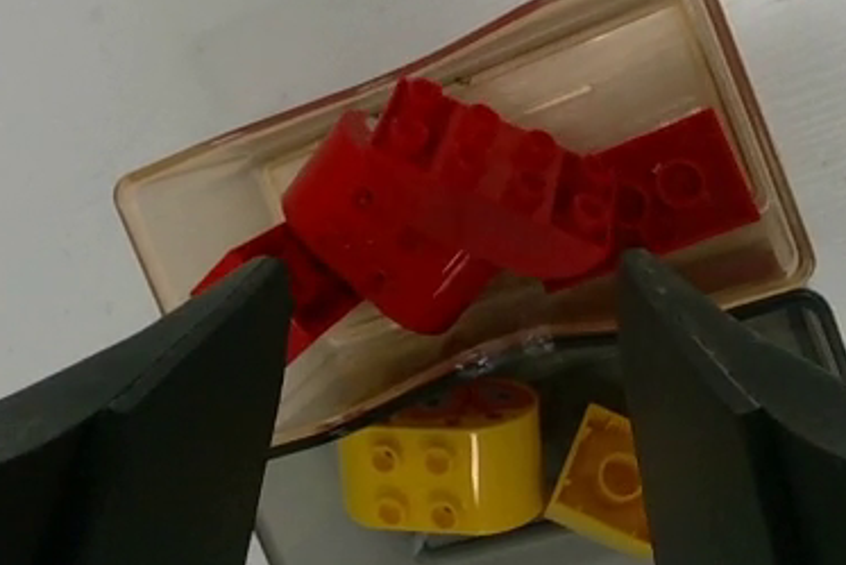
(1) In a mirrored, selfie-style preview of this shot, which way from the yellow lego brick @ column 597, row 502 is the studded yellow block @ column 450, row 466: left or right?
Solution: right
(2) To stack the yellow lego brick @ column 597, row 502 on top of the studded yellow block @ column 450, row 466, which way across the picture must the yellow lego brick @ column 597, row 502 be moved, right or left?
Solution: left
